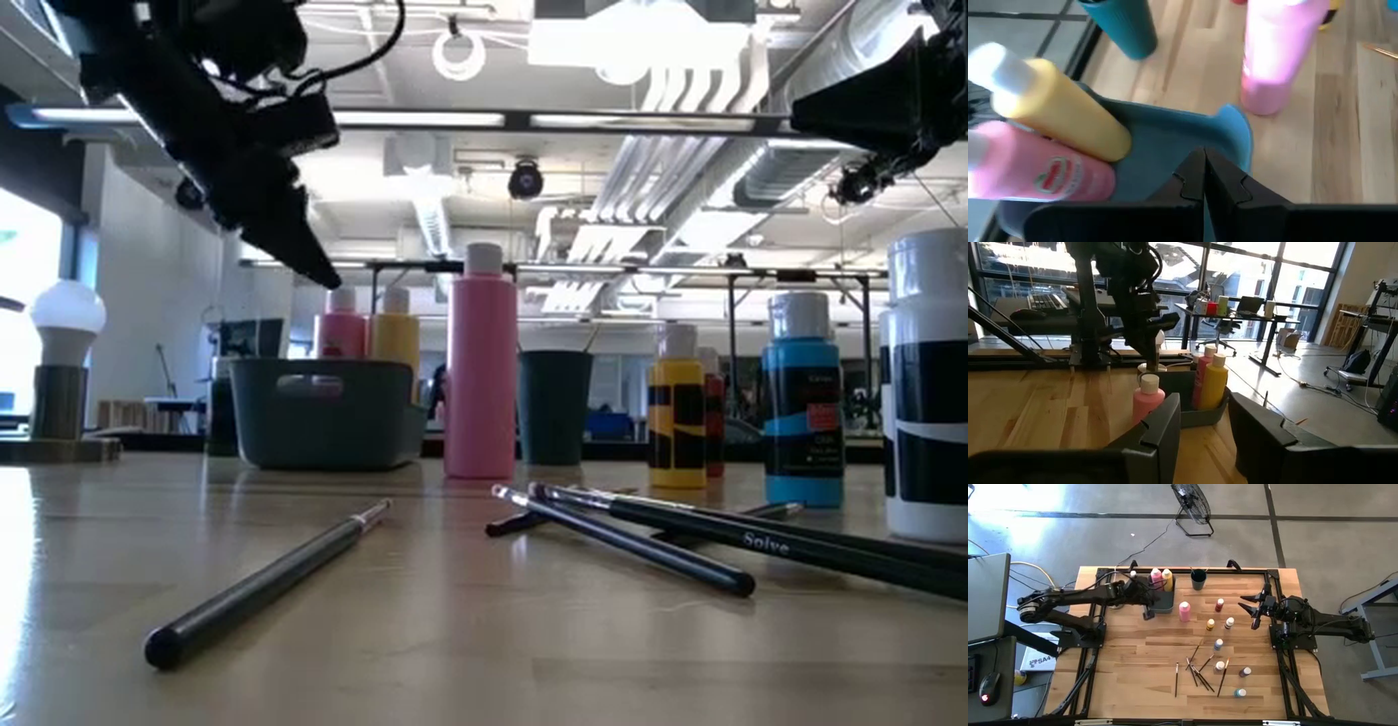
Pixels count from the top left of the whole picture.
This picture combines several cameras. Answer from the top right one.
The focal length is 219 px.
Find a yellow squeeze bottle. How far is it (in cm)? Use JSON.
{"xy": [1063, 111], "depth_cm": 15.7}
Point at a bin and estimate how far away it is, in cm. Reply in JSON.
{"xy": [1170, 135], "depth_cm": 25.9}
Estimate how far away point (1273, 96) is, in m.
0.210
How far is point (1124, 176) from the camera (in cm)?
25.3
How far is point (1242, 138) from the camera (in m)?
0.184
